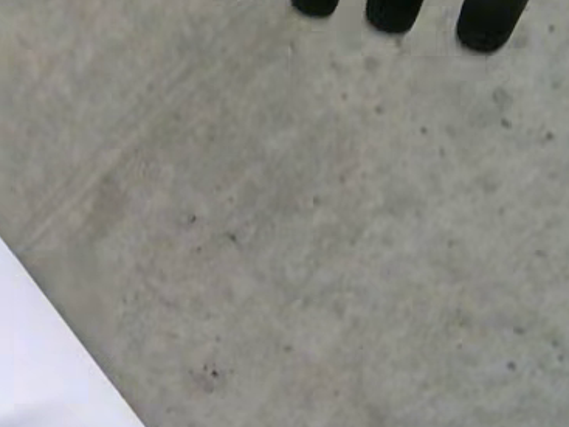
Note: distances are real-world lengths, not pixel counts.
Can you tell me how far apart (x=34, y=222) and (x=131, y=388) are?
18.2cm

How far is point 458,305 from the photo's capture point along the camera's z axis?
497mm

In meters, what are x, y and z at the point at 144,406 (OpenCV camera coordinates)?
(-0.123, 0.170, 0.525)

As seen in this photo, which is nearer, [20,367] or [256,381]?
[20,367]

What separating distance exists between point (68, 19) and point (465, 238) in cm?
41.7

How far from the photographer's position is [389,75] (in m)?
0.525

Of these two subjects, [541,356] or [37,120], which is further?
[37,120]

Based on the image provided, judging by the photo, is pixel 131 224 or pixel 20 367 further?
pixel 131 224

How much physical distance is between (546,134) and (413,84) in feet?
0.356

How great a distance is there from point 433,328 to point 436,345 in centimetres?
1.3

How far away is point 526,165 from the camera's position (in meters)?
0.501

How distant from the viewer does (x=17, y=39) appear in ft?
1.921

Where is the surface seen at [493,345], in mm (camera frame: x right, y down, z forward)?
(159, 102, 490)

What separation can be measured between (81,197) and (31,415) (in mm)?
226

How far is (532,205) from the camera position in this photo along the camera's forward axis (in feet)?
1.631

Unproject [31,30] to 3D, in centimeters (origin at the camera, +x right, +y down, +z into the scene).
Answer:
(-25.1, -18.3, 58.5)

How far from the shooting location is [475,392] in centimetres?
48.8

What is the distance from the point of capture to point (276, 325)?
51.7cm

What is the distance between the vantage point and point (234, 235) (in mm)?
530

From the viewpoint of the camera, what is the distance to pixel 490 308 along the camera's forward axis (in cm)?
49.3

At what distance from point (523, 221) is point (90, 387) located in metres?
0.370
